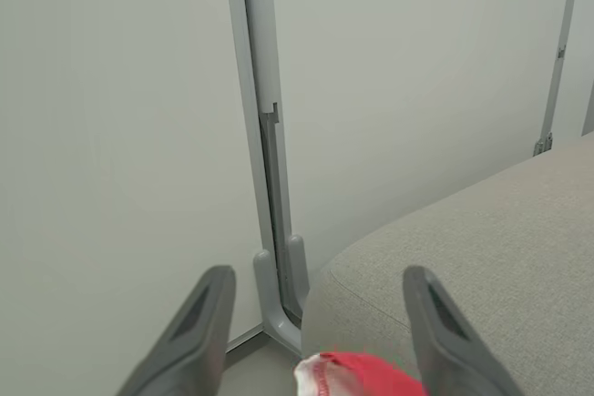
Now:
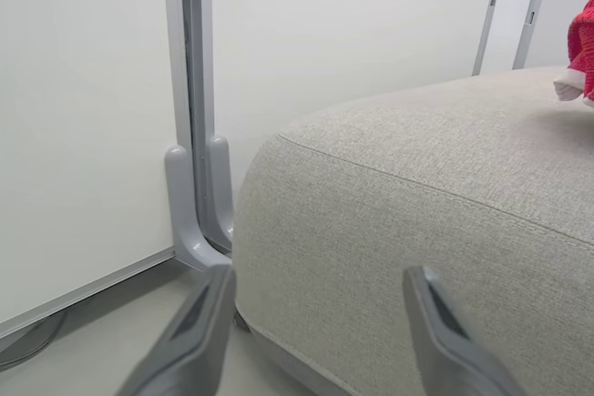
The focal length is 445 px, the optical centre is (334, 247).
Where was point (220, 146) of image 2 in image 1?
[296, 242]
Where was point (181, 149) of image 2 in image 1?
[266, 252]
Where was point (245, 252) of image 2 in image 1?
[307, 354]
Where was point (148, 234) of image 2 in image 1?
[244, 314]
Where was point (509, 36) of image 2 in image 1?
[580, 88]
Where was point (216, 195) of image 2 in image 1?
[295, 280]
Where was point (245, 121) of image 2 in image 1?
[317, 218]
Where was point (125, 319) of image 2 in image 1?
[226, 383]
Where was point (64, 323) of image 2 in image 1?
hidden
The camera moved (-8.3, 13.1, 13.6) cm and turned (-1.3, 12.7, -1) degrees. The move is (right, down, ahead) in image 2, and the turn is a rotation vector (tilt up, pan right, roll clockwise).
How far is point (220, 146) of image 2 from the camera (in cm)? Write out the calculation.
In image 1: (296, 242)
Lens distortion: small
Corrected for the turn = (296, 242) rotated by (1.3, -12.7, 1) degrees = (193, 230)
Shift in y = 230 - 146 = 84 px
Pixels from centre = 230 - 247 = -17 px
Depth = (focal length * move down - pixels from centre * move ahead) / shift = (445 * 13.1 - (-17) * 13.6) / 84 = (5829.5 - (-231.2)) / 84 = 6060.7 / 84 = 72.2 cm
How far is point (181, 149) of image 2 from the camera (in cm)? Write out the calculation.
In image 1: (266, 252)
Lens distortion: small
Corrected for the turn = (266, 252) rotated by (1.3, -12.7, 1) degrees = (160, 240)
Shift in y = 240 - 149 = 91 px
Pixels from centre = 240 - 247 = -7 px
Depth = (focal length * move down - pixels from centre * move ahead) / shift = (445 * 13.1 - (-7) * 13.6) / 91 = (5829.5 - (-95.2)) / 91 = 5924.7 / 91 = 65.1 cm
